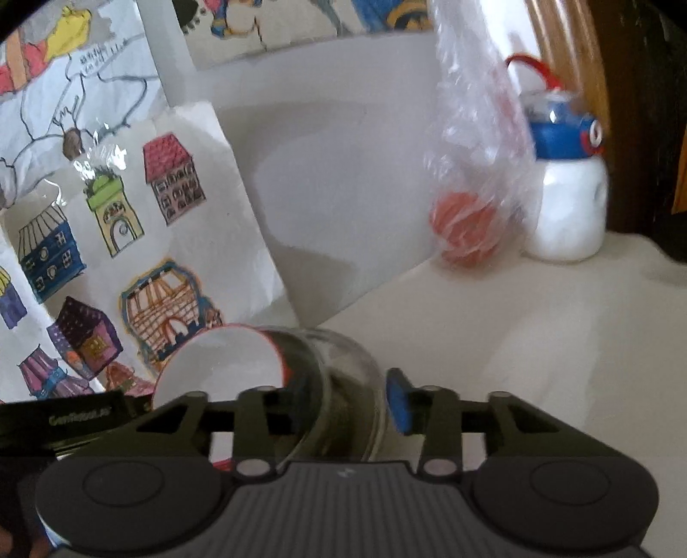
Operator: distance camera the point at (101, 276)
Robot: About 0.186 m.
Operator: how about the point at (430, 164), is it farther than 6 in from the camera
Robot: yes
